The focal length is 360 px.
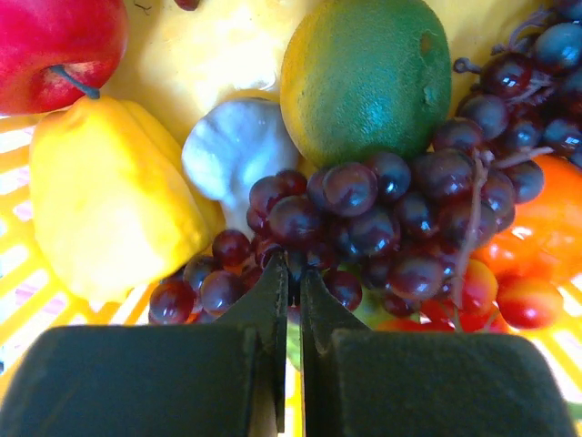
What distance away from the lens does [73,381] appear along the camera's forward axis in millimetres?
31

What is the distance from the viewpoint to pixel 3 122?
6.37 inches

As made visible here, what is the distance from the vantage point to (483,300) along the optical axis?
150mm

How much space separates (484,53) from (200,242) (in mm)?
171

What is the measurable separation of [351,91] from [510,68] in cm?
8.1

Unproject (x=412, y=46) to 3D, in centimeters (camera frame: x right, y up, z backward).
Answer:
(4.3, 6.5, -13.2)

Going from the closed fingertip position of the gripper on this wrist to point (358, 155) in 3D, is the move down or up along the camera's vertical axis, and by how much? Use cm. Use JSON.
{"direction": "up", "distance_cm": 4.5}

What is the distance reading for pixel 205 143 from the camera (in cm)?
16.2

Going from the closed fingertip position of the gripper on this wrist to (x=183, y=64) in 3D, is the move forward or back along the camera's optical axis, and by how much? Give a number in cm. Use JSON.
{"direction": "forward", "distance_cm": 3.3}

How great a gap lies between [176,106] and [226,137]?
50mm

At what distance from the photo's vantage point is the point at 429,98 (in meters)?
0.14

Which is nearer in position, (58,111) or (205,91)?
(58,111)

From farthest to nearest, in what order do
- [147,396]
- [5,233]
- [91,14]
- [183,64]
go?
[183,64], [5,233], [91,14], [147,396]

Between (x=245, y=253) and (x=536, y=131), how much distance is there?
0.15 metres

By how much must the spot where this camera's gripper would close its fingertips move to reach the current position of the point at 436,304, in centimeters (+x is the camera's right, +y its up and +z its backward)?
(6.0, -1.7, -0.1)

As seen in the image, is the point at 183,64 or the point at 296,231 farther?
the point at 183,64

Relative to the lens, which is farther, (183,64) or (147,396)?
(183,64)

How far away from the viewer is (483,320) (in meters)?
0.16

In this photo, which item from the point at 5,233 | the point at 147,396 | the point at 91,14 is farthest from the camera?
the point at 5,233

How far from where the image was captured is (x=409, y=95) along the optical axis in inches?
5.30

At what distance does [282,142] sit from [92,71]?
0.283ft

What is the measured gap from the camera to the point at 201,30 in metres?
0.18

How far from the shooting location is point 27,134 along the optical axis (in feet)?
0.56

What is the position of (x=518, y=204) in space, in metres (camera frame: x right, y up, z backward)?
(0.098, 0.008, -0.154)

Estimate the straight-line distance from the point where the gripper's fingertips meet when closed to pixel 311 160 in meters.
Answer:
0.05

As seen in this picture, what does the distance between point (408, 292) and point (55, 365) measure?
0.381ft

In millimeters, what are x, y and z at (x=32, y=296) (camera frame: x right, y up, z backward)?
(-115, -33, -153)
